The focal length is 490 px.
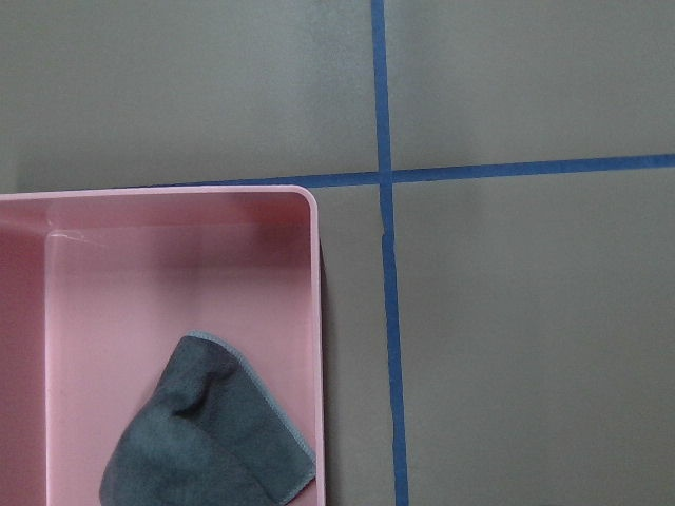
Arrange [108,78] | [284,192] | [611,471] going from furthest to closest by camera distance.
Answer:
[108,78] → [611,471] → [284,192]

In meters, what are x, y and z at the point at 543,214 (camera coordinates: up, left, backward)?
(0.029, -0.160, -0.381)

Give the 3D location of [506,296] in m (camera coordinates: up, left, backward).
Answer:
(-0.035, -0.131, -0.380)

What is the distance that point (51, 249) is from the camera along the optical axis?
1.294 feet

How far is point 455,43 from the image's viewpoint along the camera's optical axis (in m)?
0.390

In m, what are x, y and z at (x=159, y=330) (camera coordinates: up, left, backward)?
(-0.063, 0.143, -0.391)

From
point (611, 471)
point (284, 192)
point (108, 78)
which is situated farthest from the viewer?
point (108, 78)

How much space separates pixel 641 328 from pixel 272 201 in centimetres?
29.6

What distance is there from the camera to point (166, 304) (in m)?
0.391

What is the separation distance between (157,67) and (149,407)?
0.268 m

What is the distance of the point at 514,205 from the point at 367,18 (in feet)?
0.626

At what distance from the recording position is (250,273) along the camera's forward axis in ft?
1.274

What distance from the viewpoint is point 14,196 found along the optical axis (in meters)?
0.297

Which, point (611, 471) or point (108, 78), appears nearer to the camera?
point (611, 471)

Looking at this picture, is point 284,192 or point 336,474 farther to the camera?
point 336,474

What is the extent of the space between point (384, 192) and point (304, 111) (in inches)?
3.64

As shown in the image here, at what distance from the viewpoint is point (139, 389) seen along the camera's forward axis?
0.390m

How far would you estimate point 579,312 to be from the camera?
0.376 meters

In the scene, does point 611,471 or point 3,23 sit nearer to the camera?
point 611,471

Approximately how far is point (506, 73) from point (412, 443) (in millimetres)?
300

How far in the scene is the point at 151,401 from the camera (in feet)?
1.150

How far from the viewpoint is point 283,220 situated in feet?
1.233

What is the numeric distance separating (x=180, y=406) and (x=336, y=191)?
0.650ft
